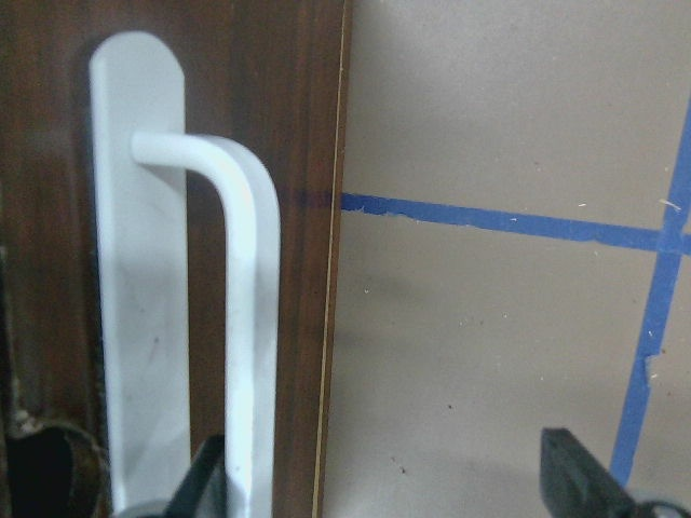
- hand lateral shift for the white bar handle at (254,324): Left by 32 mm.
